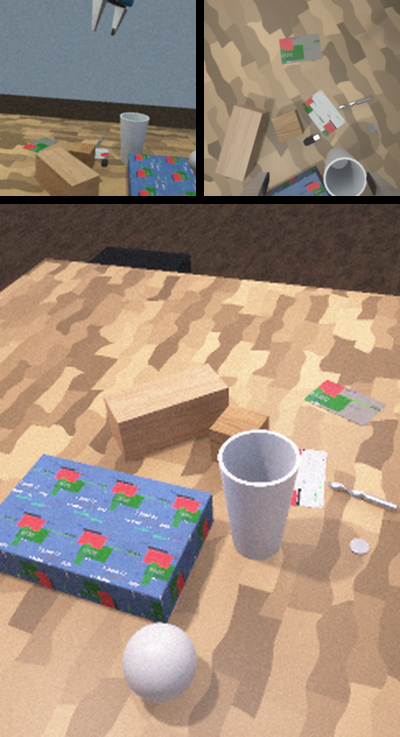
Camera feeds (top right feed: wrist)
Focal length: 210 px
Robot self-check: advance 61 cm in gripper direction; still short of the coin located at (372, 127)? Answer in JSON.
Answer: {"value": false}
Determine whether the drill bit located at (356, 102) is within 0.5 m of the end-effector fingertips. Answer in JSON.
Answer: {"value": true}
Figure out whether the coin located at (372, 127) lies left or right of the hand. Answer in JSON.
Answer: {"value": "right"}
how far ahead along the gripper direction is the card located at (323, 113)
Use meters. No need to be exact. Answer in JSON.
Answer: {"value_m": 0.29}
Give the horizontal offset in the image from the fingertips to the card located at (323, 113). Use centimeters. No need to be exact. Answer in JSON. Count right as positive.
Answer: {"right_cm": 3}
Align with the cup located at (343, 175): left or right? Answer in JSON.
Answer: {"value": "right"}
